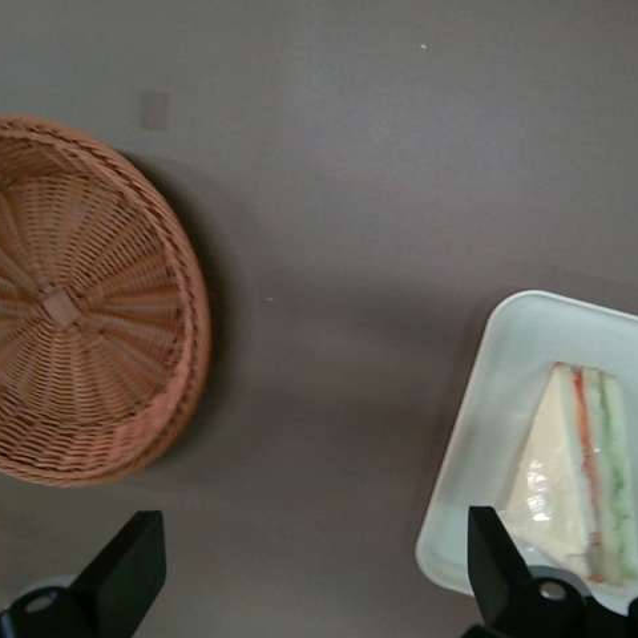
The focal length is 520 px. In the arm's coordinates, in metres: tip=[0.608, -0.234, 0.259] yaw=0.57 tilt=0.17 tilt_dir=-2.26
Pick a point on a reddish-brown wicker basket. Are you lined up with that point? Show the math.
Reddish-brown wicker basket: at (68, 326)
Going straight down, the gripper lands at: (386, 322)
Error right in the picture ≈ -0.276 m
Error up in the picture ≈ -0.008 m
Picture right, in the arm's axes = (cos(yaw), sin(yaw)) = (cos(0.57), sin(0.57)) = (0.842, 0.540)
Picture up, in the arm's axes = (-sin(yaw), cos(yaw)) = (-0.540, 0.842)
Move = error right × picture right + error up × picture up = -0.276 × (0.842, 0.540) + (-0.008) × (-0.540, 0.842) = (-0.228, -0.156) m
Target = tip + move = (0.608, -0.234) + (-0.228, -0.156) = (0.380, -0.390) m
Length of the move = √((-0.228)² + (-0.156)²) = 0.276 m
Lined up (within 0.02 m)? 0.276 ≥ 0.02, so no
